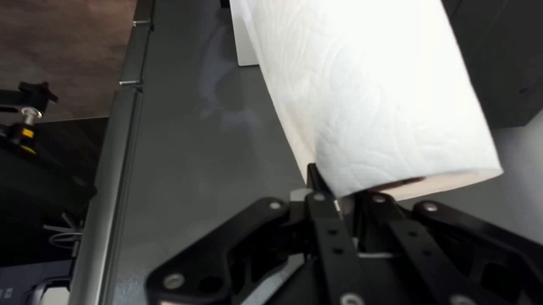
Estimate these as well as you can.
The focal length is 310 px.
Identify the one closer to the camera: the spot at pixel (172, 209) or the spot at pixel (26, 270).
The spot at pixel (172, 209), it seems.
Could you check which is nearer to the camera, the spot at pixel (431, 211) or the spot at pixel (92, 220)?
That would be the spot at pixel (431, 211).
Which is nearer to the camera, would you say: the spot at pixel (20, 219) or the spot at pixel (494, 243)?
I'd say the spot at pixel (494, 243).
